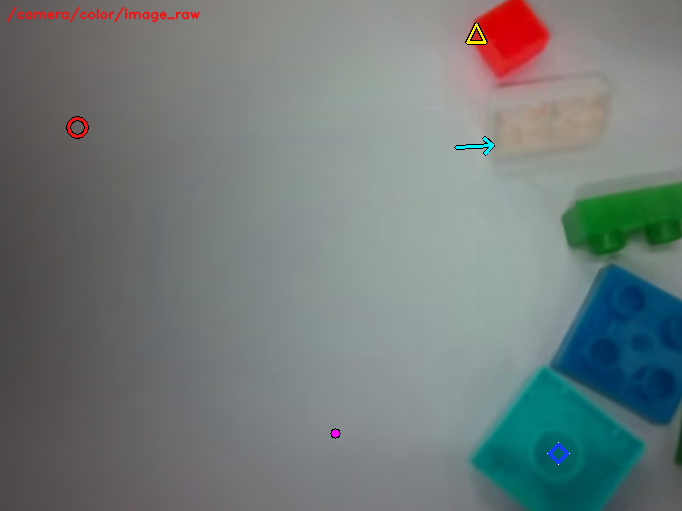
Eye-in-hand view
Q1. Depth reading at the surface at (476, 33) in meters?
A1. 0.204 m

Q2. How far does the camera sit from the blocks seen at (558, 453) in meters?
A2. 0.176 m

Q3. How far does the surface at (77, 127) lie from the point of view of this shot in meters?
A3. 0.211 m

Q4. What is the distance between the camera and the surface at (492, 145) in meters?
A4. 0.202 m

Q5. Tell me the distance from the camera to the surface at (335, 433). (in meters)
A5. 0.189 m

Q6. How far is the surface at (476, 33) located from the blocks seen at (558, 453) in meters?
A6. 0.117 m

